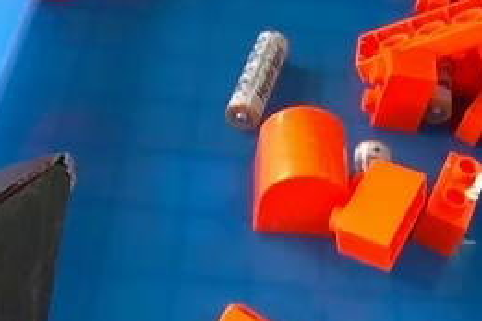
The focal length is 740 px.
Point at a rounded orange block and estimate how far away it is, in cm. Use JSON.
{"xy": [301, 161], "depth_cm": 22.7}
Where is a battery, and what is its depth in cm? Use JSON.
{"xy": [268, 54], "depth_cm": 28.4}
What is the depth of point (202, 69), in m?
0.293
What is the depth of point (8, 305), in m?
0.076
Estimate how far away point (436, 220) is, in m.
0.238
